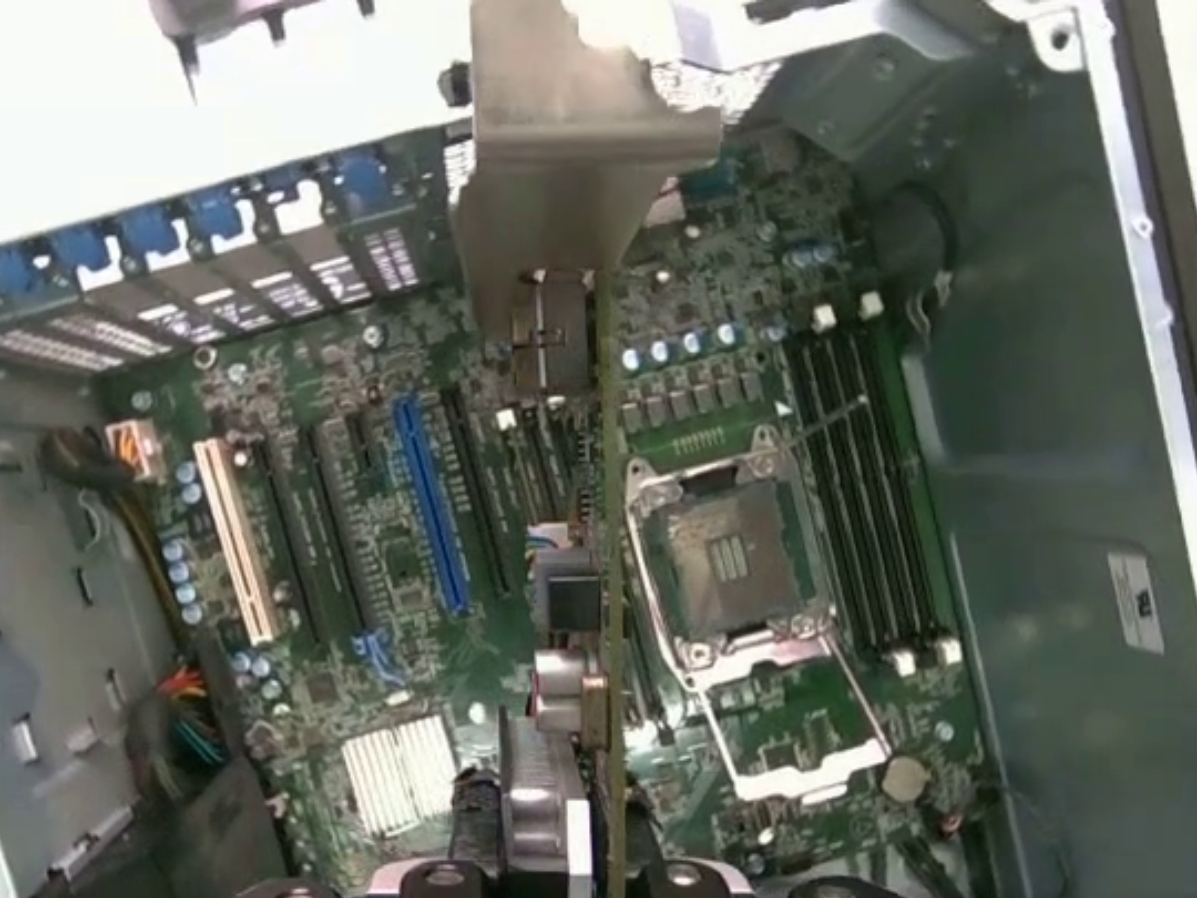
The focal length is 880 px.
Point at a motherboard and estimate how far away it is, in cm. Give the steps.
Position in the image: (357, 486)
Edge pixels: (236, 707), (917, 452)
Span in the image = √((917 - 236)² + (707 - 452)²) = 727 px
Actual span ≈ 30.9 cm
Depth = focal length · actual span / span in the image = 880 · 30.9 / 727 = 37.4 cm
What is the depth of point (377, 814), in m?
0.372
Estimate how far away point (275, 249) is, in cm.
26.5
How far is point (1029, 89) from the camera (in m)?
0.240
